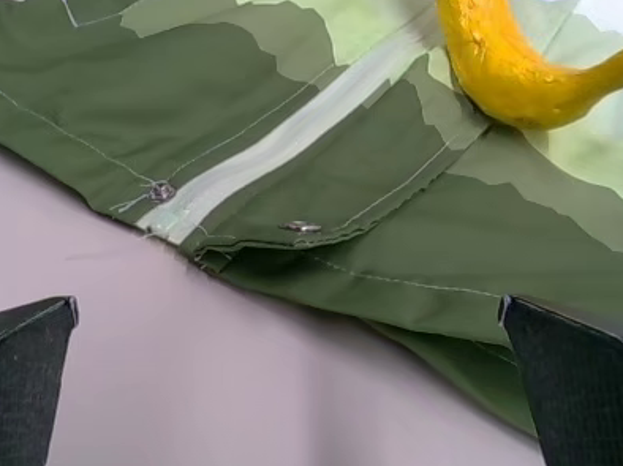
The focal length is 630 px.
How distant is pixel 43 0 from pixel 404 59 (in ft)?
0.477

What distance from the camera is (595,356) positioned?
0.264 feet

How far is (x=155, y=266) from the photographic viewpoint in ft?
0.591

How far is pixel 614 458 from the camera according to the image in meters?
0.075

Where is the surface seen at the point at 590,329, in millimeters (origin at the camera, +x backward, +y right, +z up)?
(-83, 35, -12)

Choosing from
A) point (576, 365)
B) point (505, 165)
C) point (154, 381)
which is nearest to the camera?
point (576, 365)

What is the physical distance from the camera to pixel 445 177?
214 millimetres

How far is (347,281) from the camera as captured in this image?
17.5cm

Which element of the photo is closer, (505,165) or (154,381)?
(154,381)

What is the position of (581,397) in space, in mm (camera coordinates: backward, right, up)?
(-83, 34, -21)

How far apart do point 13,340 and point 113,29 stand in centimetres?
20.0

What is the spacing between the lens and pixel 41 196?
0.195 m

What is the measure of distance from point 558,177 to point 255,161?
0.342 ft

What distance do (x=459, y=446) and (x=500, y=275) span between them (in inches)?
2.04

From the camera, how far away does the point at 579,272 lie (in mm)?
190

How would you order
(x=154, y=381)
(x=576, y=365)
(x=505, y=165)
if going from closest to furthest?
(x=576, y=365) < (x=154, y=381) < (x=505, y=165)

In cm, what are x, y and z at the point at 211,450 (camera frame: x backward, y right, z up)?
(-14.6, -2.4, -5.2)

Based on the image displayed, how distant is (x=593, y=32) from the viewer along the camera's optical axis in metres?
0.284

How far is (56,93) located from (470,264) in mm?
152

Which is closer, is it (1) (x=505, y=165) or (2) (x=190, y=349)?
(2) (x=190, y=349)

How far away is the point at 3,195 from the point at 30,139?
2.1cm

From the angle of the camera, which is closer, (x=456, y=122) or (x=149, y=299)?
(x=149, y=299)

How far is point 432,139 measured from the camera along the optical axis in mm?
227
